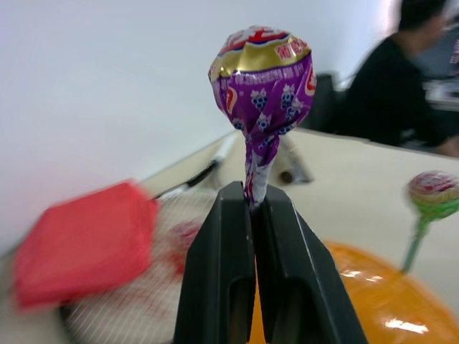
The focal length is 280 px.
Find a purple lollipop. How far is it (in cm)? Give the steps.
Position in the image: (262, 79)
Edge pixels: (231, 123), (313, 98)
Span in pixels = √((313 − 231)² + (123 − 98)²) = 86 px
True span ≈ 2.3 cm
Depth = focal length × true span / span in pixels = 280 × 2.3 / 86 = 7.5 cm
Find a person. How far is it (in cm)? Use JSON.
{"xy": [409, 79], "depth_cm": 90.9}
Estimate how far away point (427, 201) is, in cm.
15.4
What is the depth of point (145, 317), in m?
0.360
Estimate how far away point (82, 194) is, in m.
0.577
